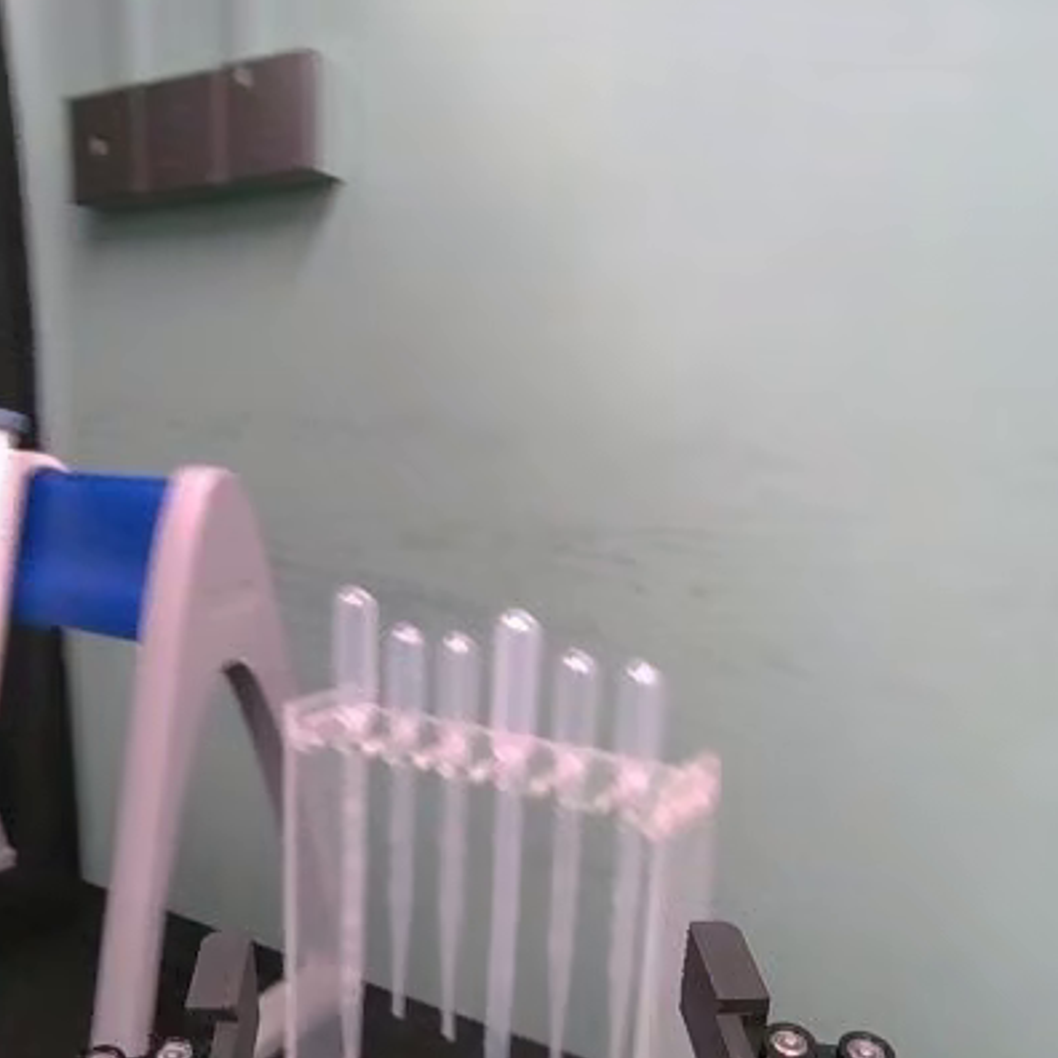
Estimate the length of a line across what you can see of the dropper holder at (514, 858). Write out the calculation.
Physical size ≈ 16.0 cm
Opposite edges: (287, 880), (709, 899)
Size in pixels = √((709 − 287)² + (899 − 880)²) = 422 px
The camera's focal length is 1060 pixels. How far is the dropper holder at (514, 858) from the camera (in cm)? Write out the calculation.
Distance = focal length × physical size / size in pixels = 1060 × 16.0 / 422 = 40.2 cm
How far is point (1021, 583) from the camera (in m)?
0.610
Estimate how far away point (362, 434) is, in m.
0.849
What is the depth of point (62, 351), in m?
1.003
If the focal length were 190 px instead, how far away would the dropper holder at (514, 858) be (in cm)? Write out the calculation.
Distance = focal length × physical size / size in pixels = 190 × 16.0 / 422 = 7.2 cm
